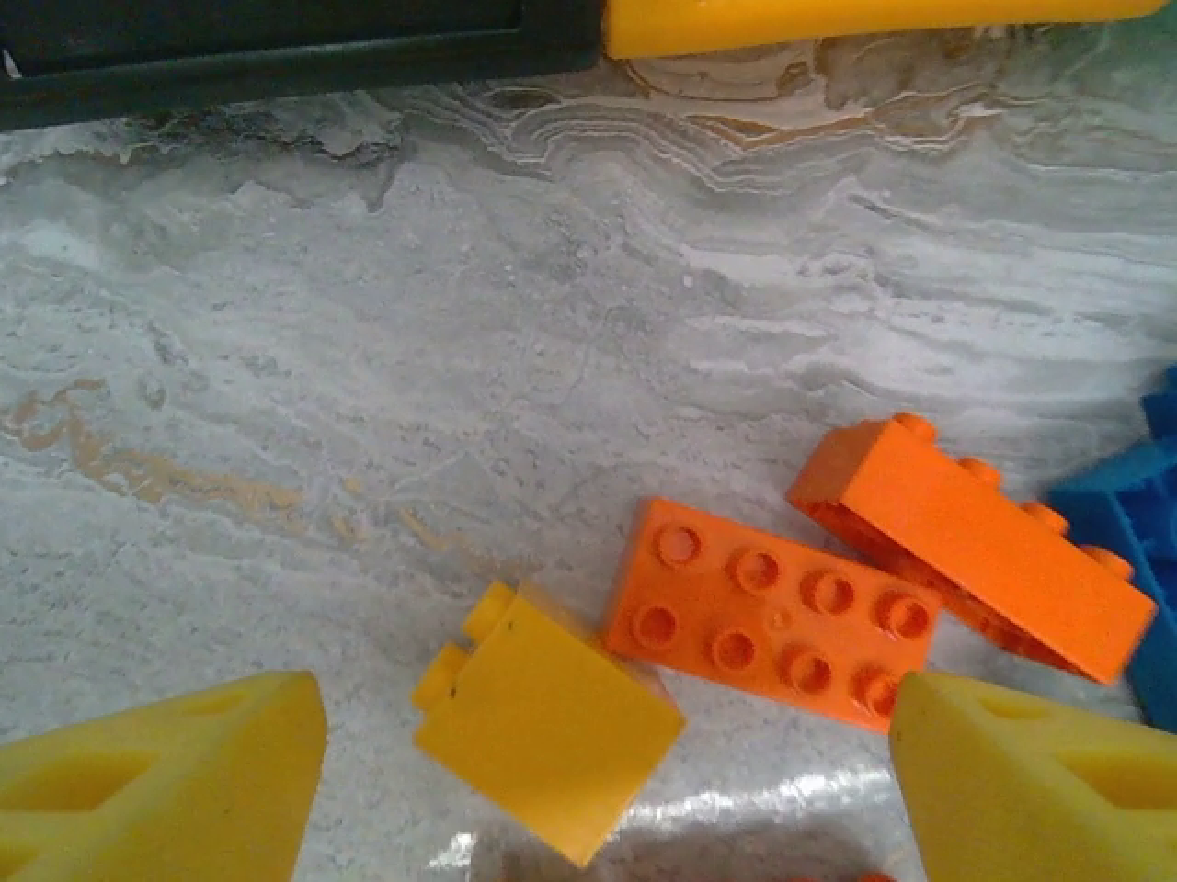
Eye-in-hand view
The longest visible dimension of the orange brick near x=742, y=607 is 6 centimetres.
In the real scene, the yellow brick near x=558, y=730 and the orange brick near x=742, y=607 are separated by 4 centimetres, point to point.
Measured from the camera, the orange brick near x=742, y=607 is 14 centimetres away.
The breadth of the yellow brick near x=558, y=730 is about 4 centimetres.
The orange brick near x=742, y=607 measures 3 centimetres across.
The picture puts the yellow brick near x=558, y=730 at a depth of 13 centimetres.
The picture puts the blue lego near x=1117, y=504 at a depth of 15 centimetres.
